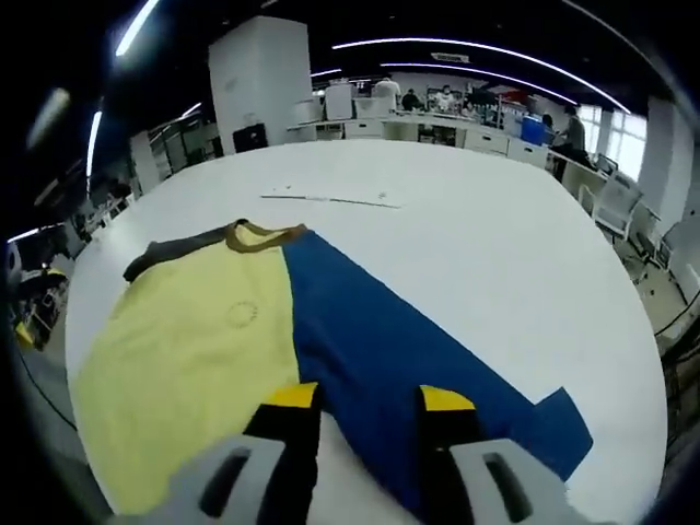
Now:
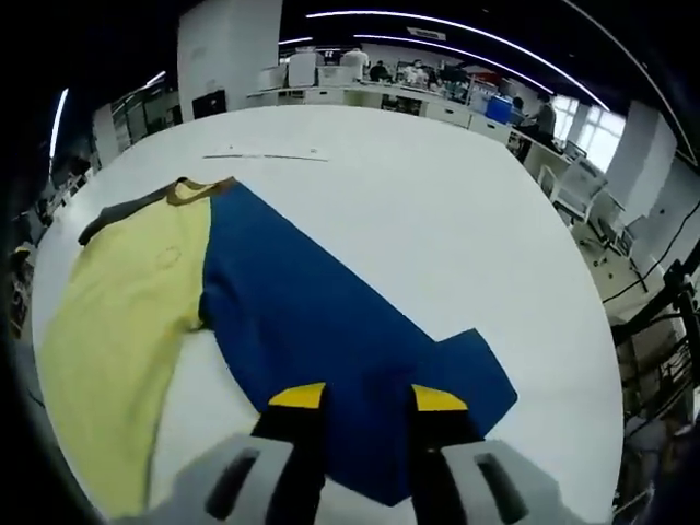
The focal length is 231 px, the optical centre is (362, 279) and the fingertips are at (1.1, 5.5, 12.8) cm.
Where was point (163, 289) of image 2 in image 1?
[241, 353]
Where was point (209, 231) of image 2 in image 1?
[290, 289]
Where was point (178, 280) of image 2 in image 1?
[259, 344]
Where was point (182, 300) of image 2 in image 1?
[270, 371]
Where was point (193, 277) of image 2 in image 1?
[278, 343]
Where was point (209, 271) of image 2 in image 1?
[302, 340]
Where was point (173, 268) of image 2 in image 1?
[249, 328]
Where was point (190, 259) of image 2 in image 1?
[271, 320]
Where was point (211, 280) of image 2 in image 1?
[307, 352]
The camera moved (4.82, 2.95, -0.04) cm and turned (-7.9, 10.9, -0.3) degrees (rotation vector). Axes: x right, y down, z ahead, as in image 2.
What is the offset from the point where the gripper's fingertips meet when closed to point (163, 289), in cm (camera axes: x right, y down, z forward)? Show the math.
Same point in image 1: (241, 353)
Lens distortion: too large to triangulate
Estimated depth ≈ 14.7 cm
Right of the camera ≈ -17.5 cm
Down from the camera ≈ 0.8 cm
From the fingertips = (right, down, depth) - fingertips = (-17.5, 0.8, 14.7) - (1.1, 5.5, 12.8) = (-18.6, -4.7, 1.9) cm
Between the fingers? no
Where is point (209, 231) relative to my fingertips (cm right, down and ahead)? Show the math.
Same point in image 1: (290, 289)
Lens distortion: too large to triangulate
Estimated depth ≈ 19.7 cm
Right of the camera ≈ -15.8 cm
Down from the camera ≈ -5.0 cm
From the fingertips = (right, down, depth) - fingertips = (-15.8, -5.0, 19.7) - (1.1, 5.5, 12.8) = (-16.9, -10.5, 6.9) cm
Between the fingers? no
